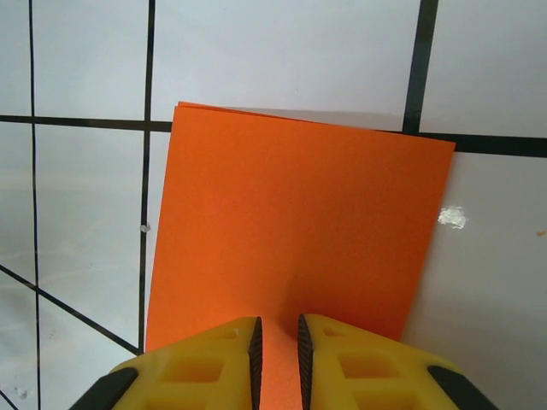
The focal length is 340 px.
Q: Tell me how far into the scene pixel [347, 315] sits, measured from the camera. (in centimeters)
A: 9.3
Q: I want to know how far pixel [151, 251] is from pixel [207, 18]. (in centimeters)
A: 9.0
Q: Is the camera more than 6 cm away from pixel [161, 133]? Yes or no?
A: Yes.
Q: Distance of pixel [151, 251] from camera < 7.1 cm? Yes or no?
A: No.
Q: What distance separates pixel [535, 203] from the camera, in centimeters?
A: 7.0
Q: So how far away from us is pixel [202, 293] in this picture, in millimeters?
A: 123
